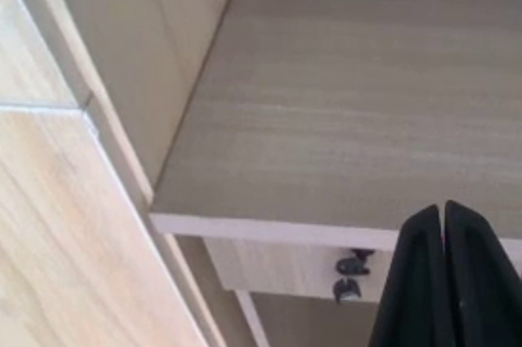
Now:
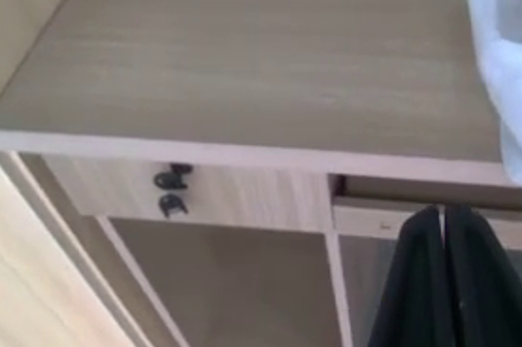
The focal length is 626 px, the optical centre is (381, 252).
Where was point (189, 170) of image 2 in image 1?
[370, 254]
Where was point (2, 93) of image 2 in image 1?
[164, 168]
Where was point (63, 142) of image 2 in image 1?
[238, 227]
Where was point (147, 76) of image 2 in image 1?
[323, 148]
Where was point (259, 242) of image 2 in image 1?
hidden
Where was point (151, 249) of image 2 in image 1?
[273, 312]
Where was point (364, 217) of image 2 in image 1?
out of view
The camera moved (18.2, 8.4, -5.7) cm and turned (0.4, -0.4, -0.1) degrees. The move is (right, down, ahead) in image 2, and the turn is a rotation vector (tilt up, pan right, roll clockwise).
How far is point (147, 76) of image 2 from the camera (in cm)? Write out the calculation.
Same point in image 1: (323, 148)
Lens distortion: small
Corrected for the turn = (323, 148) rotated by (-0.4, 0.4, 0.1) degrees = (328, 152)
Parallax in x = 328 - 147 = 181 px
Pixels from centre = 328 - 381 = -53 px
Depth = (focal length * move right - pixels from centre * move ahead) / parallax = (626 * 18.2 - (-53) * (-5.7)) / 181 = (11393.2 - 302.1) / 181 = 11091.1 / 181 = 61.3 cm
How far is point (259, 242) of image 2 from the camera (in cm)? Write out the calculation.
Same point in image 1: hidden, so can't triangulate
Estimated depth ≈ 121.7 cm
